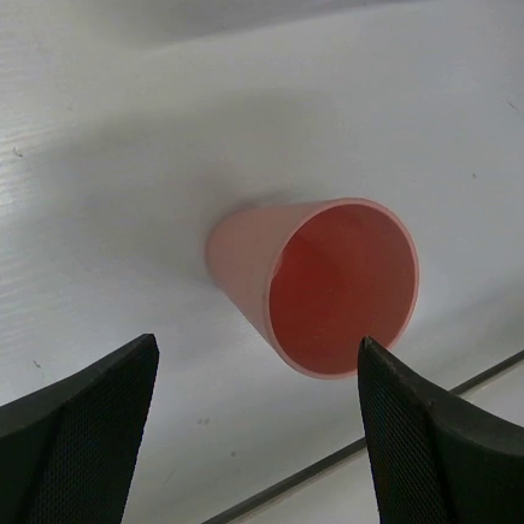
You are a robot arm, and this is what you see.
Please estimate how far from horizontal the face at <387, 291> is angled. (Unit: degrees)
79 deg
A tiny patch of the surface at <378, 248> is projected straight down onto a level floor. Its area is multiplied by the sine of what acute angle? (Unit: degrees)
14 deg
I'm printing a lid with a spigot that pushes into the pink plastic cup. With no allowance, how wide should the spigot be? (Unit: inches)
3 inches
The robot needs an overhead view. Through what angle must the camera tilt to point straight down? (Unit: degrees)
26 deg
